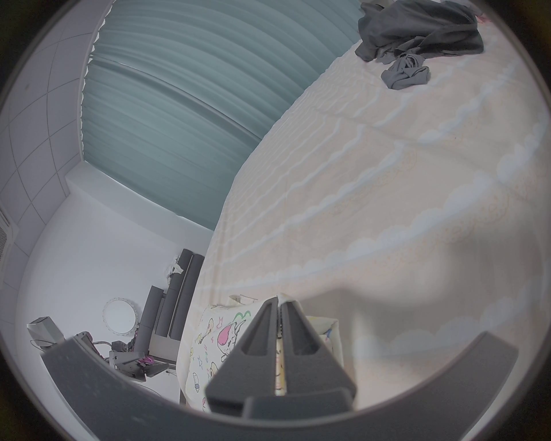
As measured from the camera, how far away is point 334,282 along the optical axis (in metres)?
0.124

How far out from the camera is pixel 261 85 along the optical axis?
3.098 feet

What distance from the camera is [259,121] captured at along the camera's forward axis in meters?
1.173

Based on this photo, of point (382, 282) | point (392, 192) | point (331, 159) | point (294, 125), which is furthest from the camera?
point (294, 125)

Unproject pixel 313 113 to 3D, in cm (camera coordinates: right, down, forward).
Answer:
(12.0, -33.5, 39.3)

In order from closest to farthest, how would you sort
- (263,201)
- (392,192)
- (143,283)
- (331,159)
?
(392,192) < (331,159) < (263,201) < (143,283)

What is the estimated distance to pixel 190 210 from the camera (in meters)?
2.002

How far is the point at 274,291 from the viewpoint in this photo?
0.185 metres

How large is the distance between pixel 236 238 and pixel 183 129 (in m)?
1.448

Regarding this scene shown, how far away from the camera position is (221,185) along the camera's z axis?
5.639ft

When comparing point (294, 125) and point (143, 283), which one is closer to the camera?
point (294, 125)

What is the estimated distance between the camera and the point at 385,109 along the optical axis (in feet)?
0.482

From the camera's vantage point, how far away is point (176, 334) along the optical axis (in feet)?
4.233

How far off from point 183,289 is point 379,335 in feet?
7.094

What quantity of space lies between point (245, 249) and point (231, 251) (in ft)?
0.337

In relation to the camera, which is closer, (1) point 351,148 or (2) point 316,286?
(2) point 316,286

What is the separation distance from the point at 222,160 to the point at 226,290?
1476 mm

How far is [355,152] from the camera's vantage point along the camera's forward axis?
0.561 ft

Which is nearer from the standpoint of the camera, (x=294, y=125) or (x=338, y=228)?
(x=338, y=228)

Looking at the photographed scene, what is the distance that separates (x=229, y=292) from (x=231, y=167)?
4.879ft

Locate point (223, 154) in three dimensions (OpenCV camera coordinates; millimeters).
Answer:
(-530, -688, 1417)

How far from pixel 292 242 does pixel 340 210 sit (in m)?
0.078

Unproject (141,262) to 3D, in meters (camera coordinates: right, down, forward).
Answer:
(-1.784, 0.553, 1.533)
